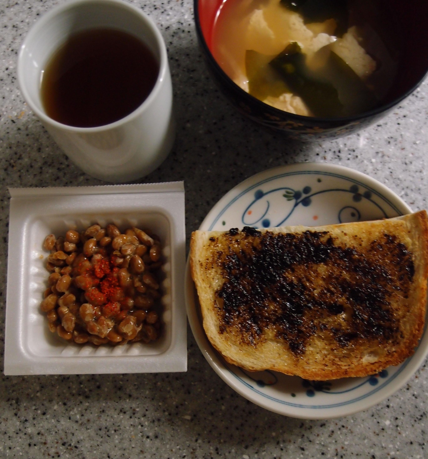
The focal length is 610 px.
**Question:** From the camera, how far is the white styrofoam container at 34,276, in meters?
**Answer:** about 0.328 m

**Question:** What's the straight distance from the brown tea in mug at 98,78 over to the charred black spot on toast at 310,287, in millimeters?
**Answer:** about 150 mm

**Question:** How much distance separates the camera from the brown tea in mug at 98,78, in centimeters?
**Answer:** about 30.3 cm

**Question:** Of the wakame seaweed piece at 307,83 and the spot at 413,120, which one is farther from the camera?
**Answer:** the spot at 413,120

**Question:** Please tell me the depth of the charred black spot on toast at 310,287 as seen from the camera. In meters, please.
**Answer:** about 0.312 m

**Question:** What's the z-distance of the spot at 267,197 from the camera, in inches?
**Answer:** about 13.0 in

